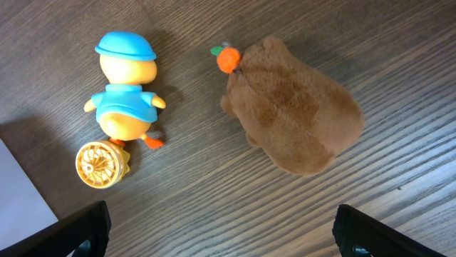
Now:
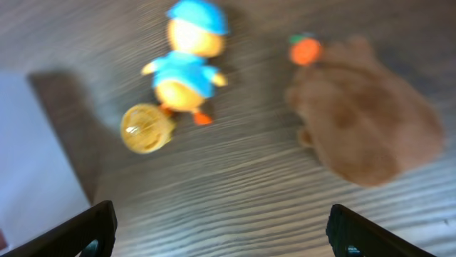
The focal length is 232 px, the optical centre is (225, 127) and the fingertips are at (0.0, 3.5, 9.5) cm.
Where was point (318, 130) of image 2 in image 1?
[252, 132]
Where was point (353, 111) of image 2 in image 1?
[273, 108]
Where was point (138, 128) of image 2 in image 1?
[92, 166]
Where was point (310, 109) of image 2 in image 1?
[240, 114]
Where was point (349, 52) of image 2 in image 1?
[263, 53]
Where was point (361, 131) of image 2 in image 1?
[284, 126]
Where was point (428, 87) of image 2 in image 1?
[351, 68]
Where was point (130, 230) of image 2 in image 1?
out of view
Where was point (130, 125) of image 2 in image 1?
[84, 164]
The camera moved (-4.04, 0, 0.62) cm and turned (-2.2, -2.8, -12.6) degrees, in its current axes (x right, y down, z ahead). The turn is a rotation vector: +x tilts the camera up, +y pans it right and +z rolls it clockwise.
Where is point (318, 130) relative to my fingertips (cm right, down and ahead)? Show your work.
Same point in image 1: (252, 132)
Lens distortion: small
Corrected for the turn = (252, 132) rotated by (2.2, 2.8, 12.6) degrees = (263, 130)
Shift in x = 263 − 318 = -55 px
Pixels from centre = 263 − 225 = 38 px
Depth = (focal length × move right − pixels from centre × move ahead) ÷ shift = (232 × (-4.04) − 38 × 0.62) ÷ (-55) = (-937.28 − 23.56) ÷ (-55) = -960.84 ÷ (-55) = 17.5 cm
Right of the camera = (x − centre x) × depth ÷ focal length = (318 − 225) × 17.5 ÷ 232 = 7.0 cm
Down from the camera = (y − centre y) × depth ÷ focal length = (130 − 127) × 17.5 ÷ 232 = 0.2 cm
From the fingertips = (right, down, depth) − fingertips = (7.0, 0.2, 17.5) − (0.0, 3.5, 9.5) = (7.0, -3.3, 8.0) cm
Would closing now pinch that exact spot? no
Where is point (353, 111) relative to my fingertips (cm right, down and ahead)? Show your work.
Same point in image 1: (273, 108)
Lens distortion: small
Corrected for the turn = (273, 108) rotated by (2.2, 2.8, 12.6) degrees = (289, 111)
Shift in x = 289 − 353 = -64 px
Pixels from centre = 289 − 225 = 64 px
Depth = (focal length × move right − pixels from centre × move ahead) ÷ shift = (232 × (-4.04) − 64 × 0.62) ÷ (-64) = (-937.28 − 39.68) ÷ (-64) = -976.96 ÷ (-64) = 15.3 cm
Right of the camera = (x − centre x) × depth ÷ focal length = (353 − 225) × 15.3 ÷ 232 = 8.4 cm
Down from the camera = (y − centre y) × depth ÷ focal length = (111 − 127) × 15.3 ÷ 232 = -1.1 cm
From the fingertips = (right, down, depth) − fingertips = (8.4, -1.1, 15.3) − (0.0, 3.5, 9.5) = (8.4, -4.6, 5.8) cm
Would closing now pinch that exact spot? no
